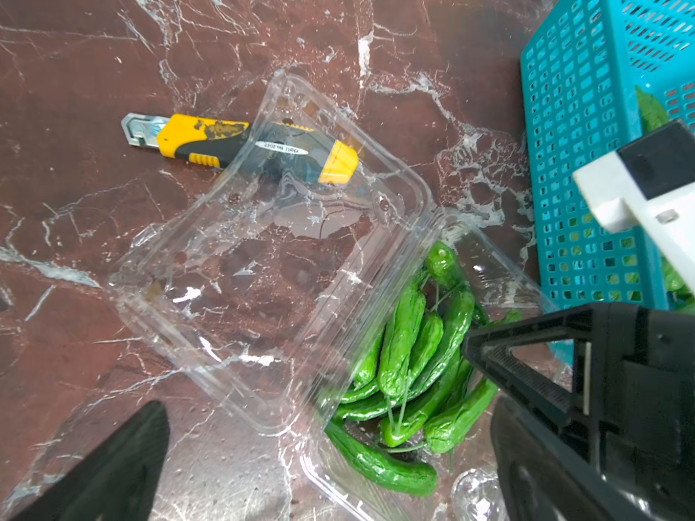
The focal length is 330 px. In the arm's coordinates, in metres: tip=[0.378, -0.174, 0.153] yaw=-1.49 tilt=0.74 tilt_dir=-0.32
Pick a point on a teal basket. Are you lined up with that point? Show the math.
Teal basket: pixel (646, 21)
Where the gripper would land if lowered vertically: (260, 348)
Offset right in the image ~ 0.346 m
Offset up in the image ~ 0.274 m
Image right, in the arm's axes = (cos(yaw), sin(yaw)) = (cos(-1.49), sin(-1.49)) = (0.081, -0.997)
Image up, in the arm's axes = (-sin(yaw), cos(yaw)) = (0.997, 0.081)
Move = offset right * image right + offset up * image up = 0.346 * (0.081, -0.997) + 0.274 * (0.997, 0.081) = (0.301, -0.323) m
Goal = tip + move = (0.378, -0.174) + (0.301, -0.323) = (0.679, -0.497) m
Distance to move = sqrt(0.301**2 + (-0.323)**2) = 0.442 m
Lined up (within 0.02 m)? 0.442 >= 0.02, so no
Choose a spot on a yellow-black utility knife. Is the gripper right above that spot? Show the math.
Yellow-black utility knife: pixel (203, 141)
Where the gripper would land if lowered vertically: (260, 348)
Offset right in the image ~ -0.045 m
Offset up in the image ~ 0.125 m
Image right, in the arm's axes = (cos(yaw), sin(yaw)) = (cos(-1.49), sin(-1.49)) = (0.081, -0.997)
Image up, in the arm's axes = (-sin(yaw), cos(yaw)) = (0.997, 0.081)
Move = offset right * image right + offset up * image up = -0.045 * (0.081, -0.997) + 0.125 * (0.997, 0.081) = (0.121, 0.055) m
Goal = tip + move = (0.378, -0.174) + (0.121, 0.055) = (0.499, -0.119) m
Distance to move = sqrt(0.121**2 + 0.055**2) = 0.133 m
Lined up (within 0.02 m)? 0.133 >= 0.02, so no
